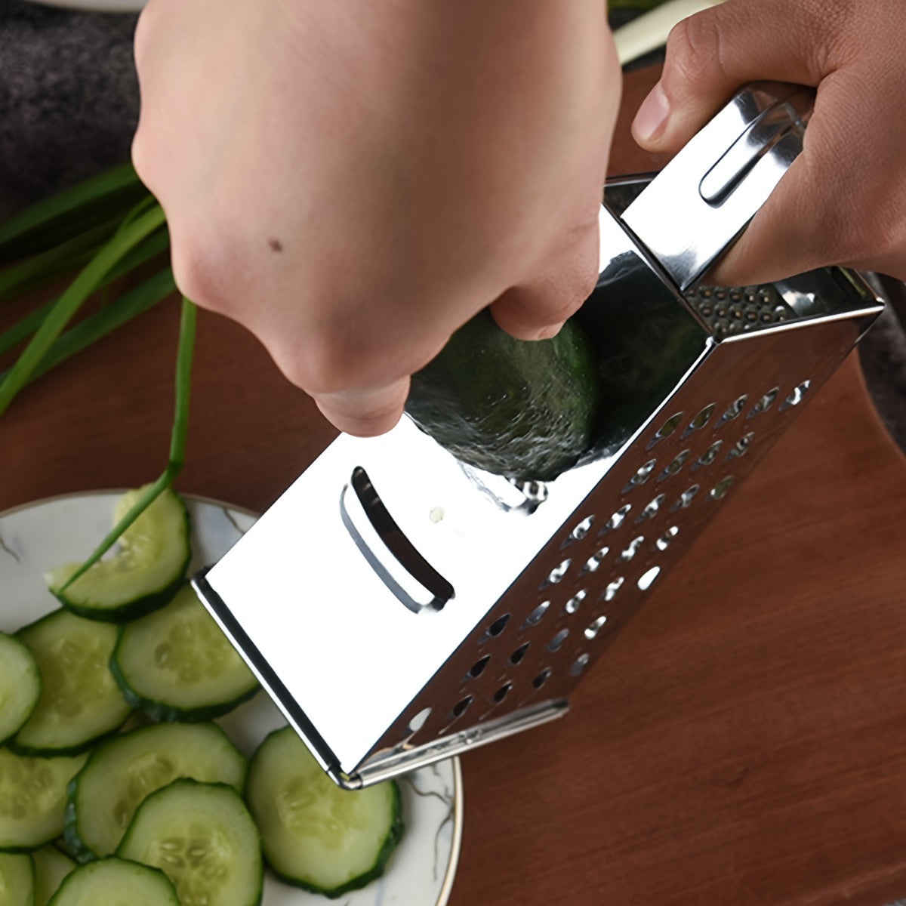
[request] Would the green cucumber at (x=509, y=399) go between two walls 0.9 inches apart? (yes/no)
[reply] no
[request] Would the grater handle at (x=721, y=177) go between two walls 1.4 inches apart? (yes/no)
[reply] yes
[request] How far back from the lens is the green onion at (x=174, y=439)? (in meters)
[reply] 0.488 meters
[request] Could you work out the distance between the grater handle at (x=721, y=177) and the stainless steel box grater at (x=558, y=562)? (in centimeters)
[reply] 10.4 centimeters
